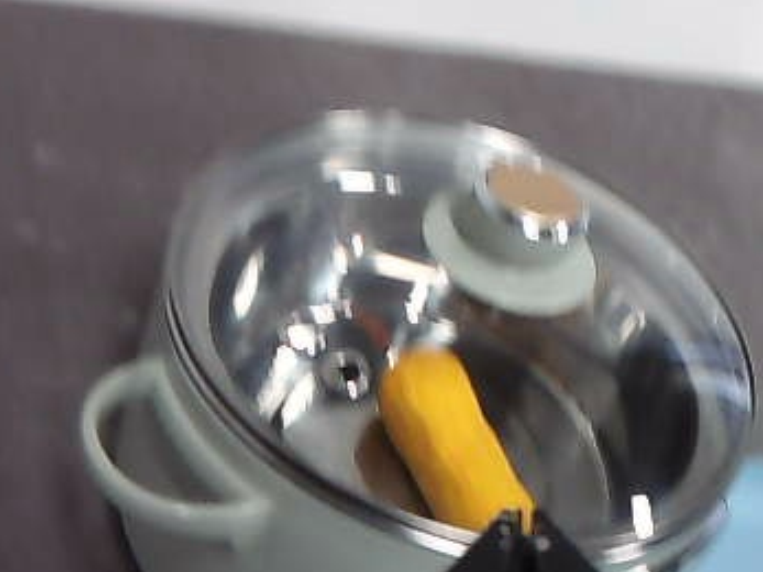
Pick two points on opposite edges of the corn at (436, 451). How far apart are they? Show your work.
Real span ~ 4.0 cm
Endpoints: (405, 468), (489, 424)
Span in the image = sqrt((489 - 405)**2 + (468 - 424)**2) = 95 px
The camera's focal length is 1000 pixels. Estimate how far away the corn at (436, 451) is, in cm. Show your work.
Depth = focal length * real span / span in the image = 1000 * 4.0 / 95 = 42.1 cm
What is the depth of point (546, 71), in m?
0.910
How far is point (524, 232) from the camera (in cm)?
35.2
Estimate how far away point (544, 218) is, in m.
0.353
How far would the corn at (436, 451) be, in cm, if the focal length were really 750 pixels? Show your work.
Depth = focal length * real span / span in the image = 750 * 4.0 / 95 = 31.6 cm
